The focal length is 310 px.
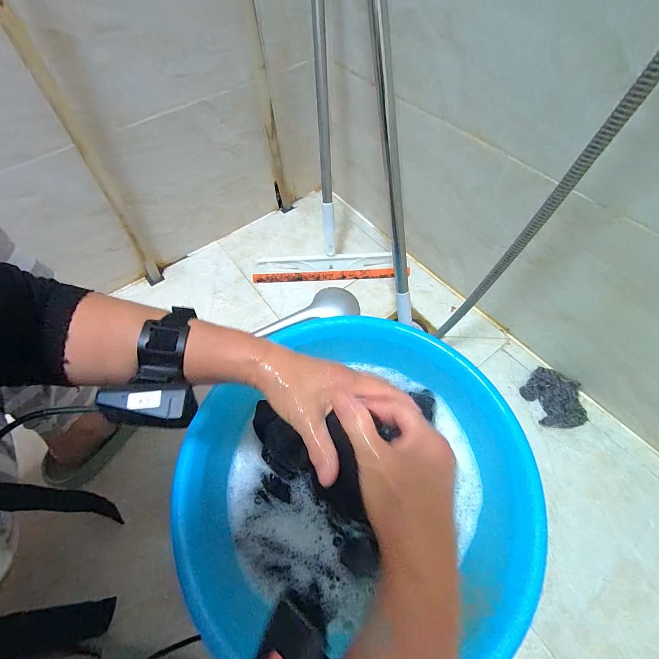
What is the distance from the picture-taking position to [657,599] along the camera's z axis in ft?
1.328

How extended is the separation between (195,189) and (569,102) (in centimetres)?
60.7

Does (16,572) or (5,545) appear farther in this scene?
(16,572)

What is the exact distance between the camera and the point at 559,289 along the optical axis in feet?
1.596

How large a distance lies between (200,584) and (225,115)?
709mm

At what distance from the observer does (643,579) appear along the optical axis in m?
0.416

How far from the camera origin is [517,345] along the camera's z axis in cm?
59.6

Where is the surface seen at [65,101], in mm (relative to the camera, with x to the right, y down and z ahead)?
(-364, -314, 431)

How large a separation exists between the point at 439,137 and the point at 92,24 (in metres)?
0.480

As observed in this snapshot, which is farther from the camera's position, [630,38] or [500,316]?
[500,316]

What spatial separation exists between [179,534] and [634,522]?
614 mm

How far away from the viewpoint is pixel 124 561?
44.6cm

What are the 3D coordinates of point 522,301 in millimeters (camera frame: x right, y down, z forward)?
(340, -49, 552)

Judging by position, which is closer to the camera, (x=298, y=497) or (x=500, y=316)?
(x=298, y=497)

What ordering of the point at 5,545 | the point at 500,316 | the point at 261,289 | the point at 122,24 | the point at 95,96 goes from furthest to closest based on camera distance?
the point at 261,289 > the point at 500,316 > the point at 95,96 > the point at 122,24 > the point at 5,545

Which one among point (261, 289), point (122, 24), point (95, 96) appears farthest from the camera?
point (261, 289)

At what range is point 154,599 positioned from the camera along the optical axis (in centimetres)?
42.2

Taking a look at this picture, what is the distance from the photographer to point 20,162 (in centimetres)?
44.9

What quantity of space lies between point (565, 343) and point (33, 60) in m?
0.850

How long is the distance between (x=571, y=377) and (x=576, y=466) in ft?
0.480

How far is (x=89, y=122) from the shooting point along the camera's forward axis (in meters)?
0.465

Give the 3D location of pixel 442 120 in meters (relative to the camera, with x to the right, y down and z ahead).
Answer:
(0.167, -0.311, 0.466)

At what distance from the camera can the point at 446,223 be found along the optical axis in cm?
58.8
